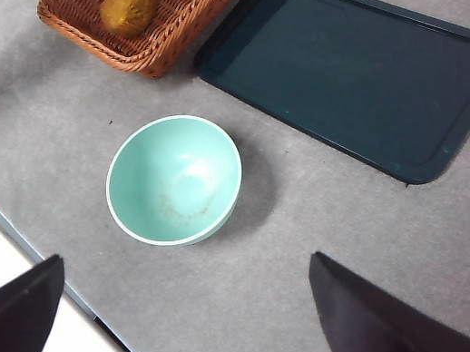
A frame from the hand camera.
What's the along-axis gap between the gripper tips and the dark tray at x=343, y=71? [inches] Reply in plain English.
Still 11.9 inches.
Please say if the dark tray at x=343, y=71 is on the left or right of the tool. Reply in plain English.
Right, judging by the image.
camera view, up or down, to get the fingers pointed at the dark tray at x=343, y=71
Reply in plain English.
It's up.
